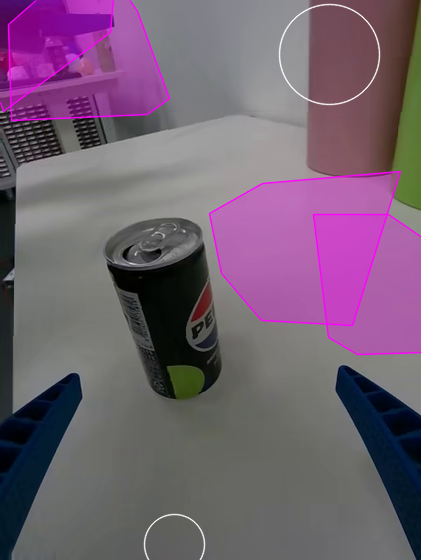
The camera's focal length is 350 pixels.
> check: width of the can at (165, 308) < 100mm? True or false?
true
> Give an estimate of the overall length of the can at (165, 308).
roughly 112mm
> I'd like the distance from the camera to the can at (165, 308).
roughly 174mm
